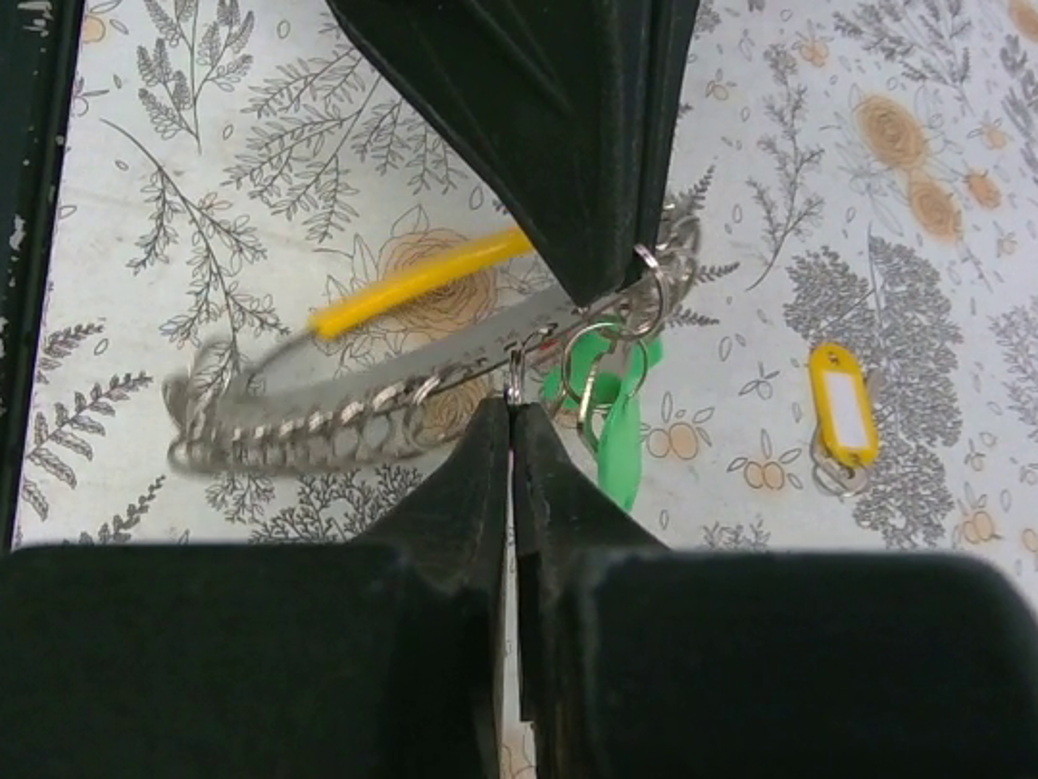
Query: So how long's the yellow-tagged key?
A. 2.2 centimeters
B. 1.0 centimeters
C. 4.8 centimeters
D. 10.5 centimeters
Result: C. 4.8 centimeters
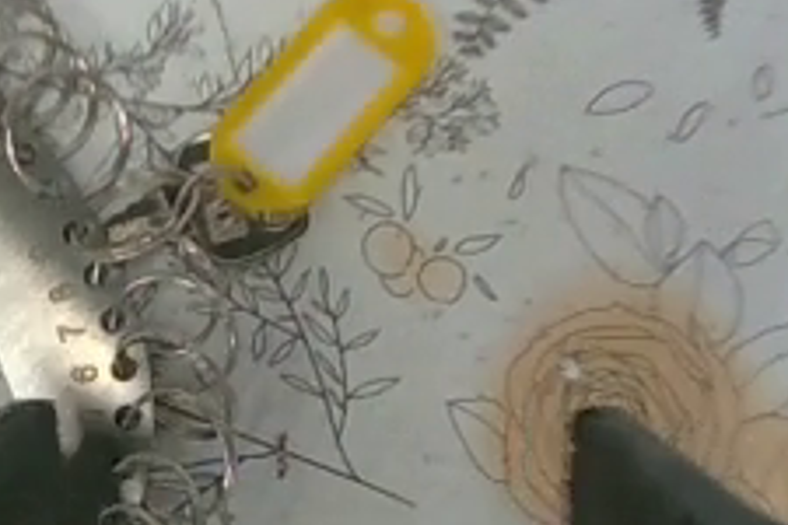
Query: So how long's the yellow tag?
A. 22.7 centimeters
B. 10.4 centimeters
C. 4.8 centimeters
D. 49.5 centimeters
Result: C. 4.8 centimeters
